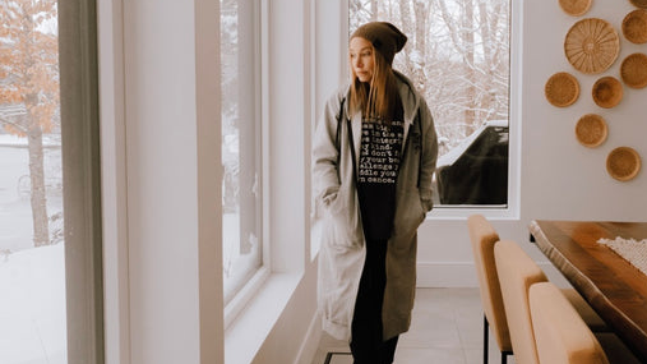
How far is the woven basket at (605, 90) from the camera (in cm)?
416.0
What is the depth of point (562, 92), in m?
4.188
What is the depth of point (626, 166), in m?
4.191
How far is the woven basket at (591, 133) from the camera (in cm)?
419.5
